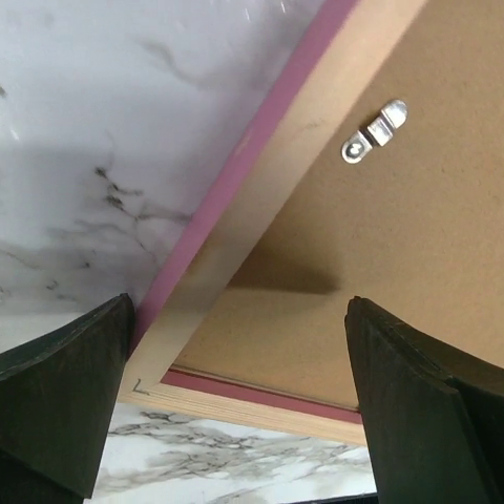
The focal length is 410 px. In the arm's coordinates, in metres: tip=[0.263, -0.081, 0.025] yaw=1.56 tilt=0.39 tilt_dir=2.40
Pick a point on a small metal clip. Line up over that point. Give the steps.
Small metal clip: at (376, 135)
Where the gripper would land: (237, 292)
Error right in the image ~ 0.045 m
Error up in the image ~ 0.058 m
Image right, in the arm's axes = (cos(yaw), sin(yaw)) = (cos(1.56), sin(1.56)) = (0.011, 1.000)
Image up, in the arm's axes = (-sin(yaw), cos(yaw)) = (-1.000, 0.011)
Move = error right * image right + error up * image up = 0.045 * (0.011, 1.000) + 0.058 * (-1.000, 0.011) = (-0.058, 0.046) m
New position = tip + move = (0.263, -0.081) + (-0.058, 0.046) = (0.205, -0.035) m
Length of the move = sqrt((-0.058)**2 + 0.046**2) = 0.074 m
Already lined up (within 0.02 m)? 0.074 >= 0.02, so no
